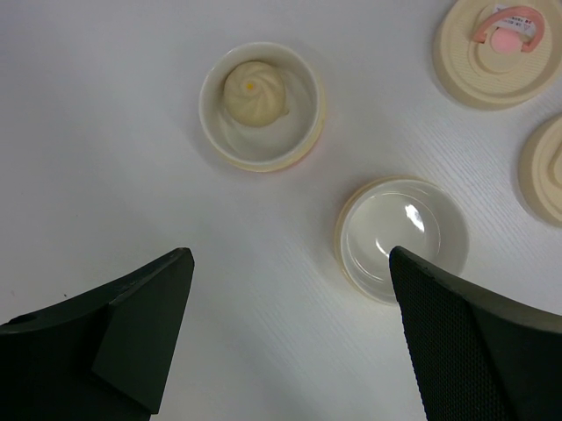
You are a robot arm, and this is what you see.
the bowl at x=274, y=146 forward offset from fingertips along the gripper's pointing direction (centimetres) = 18.8
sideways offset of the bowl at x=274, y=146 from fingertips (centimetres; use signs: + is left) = +1.4
